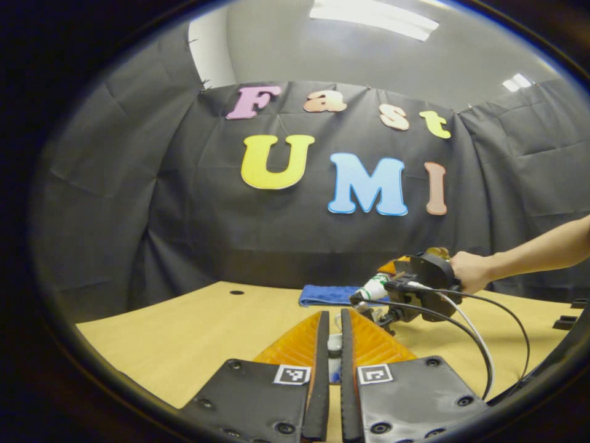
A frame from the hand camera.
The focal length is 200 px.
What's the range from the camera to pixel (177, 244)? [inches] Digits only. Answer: 35.6
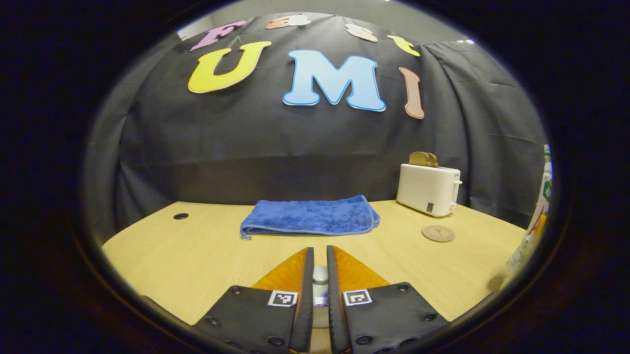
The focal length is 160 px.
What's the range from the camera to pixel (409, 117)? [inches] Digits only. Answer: 22.2
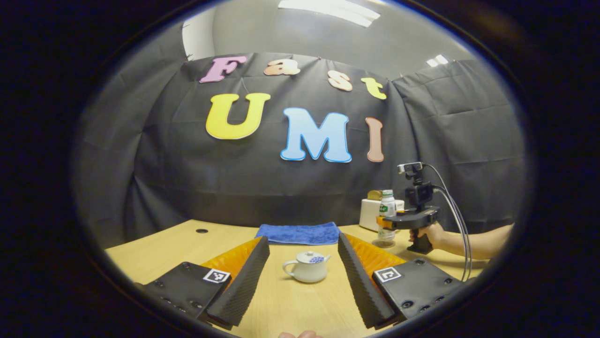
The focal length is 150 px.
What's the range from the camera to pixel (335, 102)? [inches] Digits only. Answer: 35.5
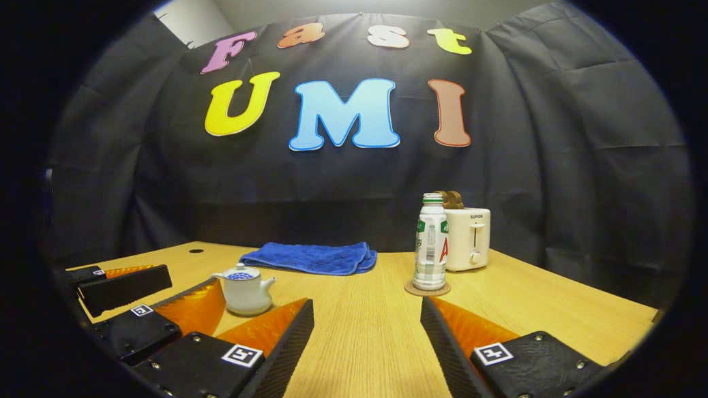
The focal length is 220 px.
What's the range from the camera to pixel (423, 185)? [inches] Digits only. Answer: 26.6
